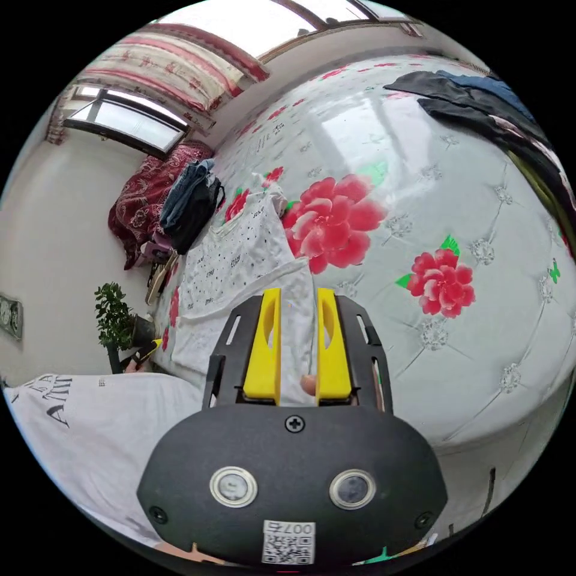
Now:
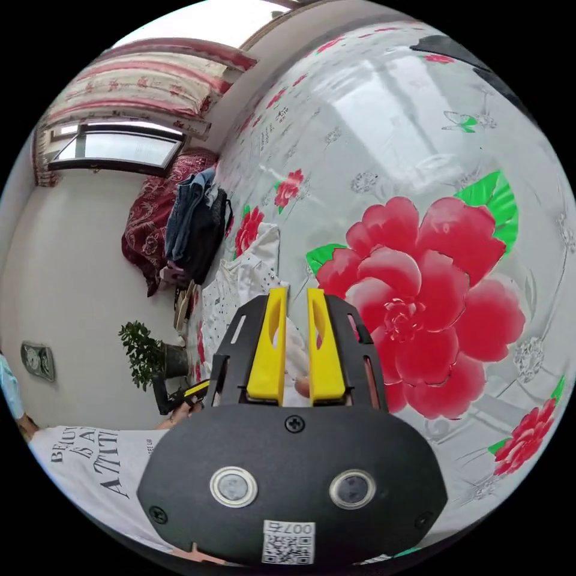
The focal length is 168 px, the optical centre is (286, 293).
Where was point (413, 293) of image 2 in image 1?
[328, 212]
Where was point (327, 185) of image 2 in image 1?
[295, 175]
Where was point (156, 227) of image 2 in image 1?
[148, 203]
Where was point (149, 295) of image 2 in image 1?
[126, 268]
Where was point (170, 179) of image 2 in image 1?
[168, 164]
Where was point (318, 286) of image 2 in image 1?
[282, 222]
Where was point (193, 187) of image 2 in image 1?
[199, 168]
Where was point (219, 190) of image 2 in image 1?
[216, 178]
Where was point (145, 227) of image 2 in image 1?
[138, 201]
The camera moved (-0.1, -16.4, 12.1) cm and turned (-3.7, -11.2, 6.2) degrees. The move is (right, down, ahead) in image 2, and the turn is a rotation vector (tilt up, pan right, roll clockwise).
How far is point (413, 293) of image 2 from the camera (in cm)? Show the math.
In image 1: (328, 212)
Lens distortion: too large to triangulate
Depth ≈ 11.8 cm
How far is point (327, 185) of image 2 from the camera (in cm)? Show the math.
In image 1: (295, 175)
Lens distortion: too large to triangulate
Depth ≈ 20.8 cm
